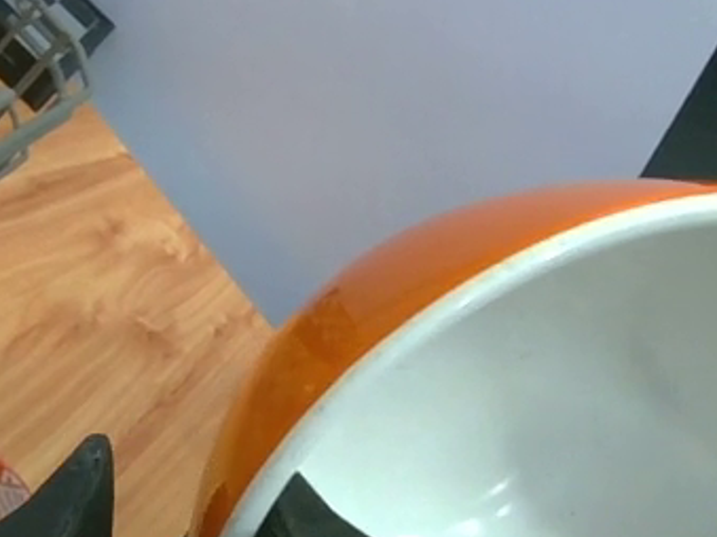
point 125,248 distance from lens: 0.714 metres
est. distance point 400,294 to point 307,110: 0.730 metres
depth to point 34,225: 0.636 metres
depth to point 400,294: 0.112 metres
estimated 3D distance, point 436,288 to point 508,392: 0.068 metres
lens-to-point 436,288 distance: 0.108 metres
